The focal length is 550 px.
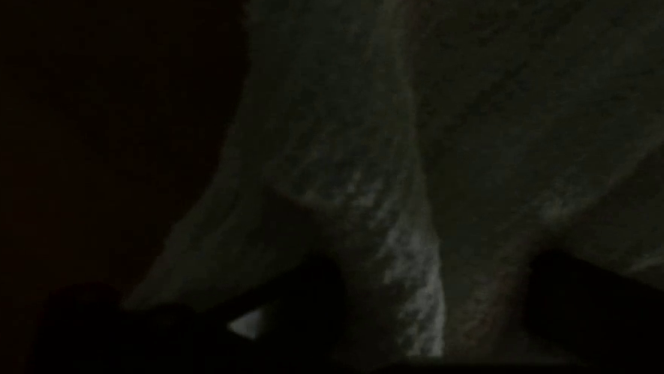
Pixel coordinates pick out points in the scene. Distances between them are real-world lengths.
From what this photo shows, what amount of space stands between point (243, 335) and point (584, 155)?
0.282ft

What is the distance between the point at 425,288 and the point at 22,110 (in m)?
0.101

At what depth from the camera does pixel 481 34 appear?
0.123 m

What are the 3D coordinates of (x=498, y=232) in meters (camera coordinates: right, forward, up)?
(0.039, 0.132, -0.011)

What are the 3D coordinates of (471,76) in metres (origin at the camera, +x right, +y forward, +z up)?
(0.032, 0.125, 0.025)

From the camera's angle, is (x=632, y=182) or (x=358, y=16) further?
(x=632, y=182)

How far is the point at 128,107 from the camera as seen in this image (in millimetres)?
126

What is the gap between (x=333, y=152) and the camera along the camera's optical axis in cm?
11.7

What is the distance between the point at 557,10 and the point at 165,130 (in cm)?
9.3

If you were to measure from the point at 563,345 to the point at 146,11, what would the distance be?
0.412ft

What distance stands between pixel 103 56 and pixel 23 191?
0.038 metres

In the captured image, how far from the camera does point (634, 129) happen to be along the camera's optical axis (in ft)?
0.415

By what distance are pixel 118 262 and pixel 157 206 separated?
0.018 metres

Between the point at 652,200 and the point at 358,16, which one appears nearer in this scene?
the point at 358,16

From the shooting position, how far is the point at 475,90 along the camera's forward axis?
0.413ft

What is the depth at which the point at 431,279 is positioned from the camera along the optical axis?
130 millimetres

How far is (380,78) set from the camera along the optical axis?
115 mm

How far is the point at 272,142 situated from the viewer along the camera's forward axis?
11.9cm

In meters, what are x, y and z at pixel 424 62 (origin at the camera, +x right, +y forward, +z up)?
(0.021, 0.123, 0.028)

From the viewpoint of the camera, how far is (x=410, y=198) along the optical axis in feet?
0.405
